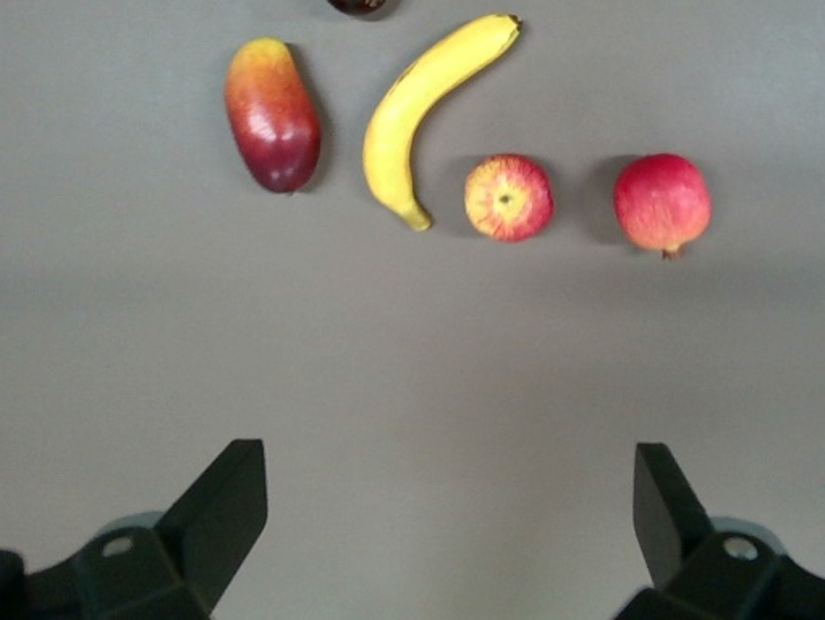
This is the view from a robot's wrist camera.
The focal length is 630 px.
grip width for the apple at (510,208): 6.7 cm
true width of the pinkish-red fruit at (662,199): 7.6 cm
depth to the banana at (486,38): 49.1 cm
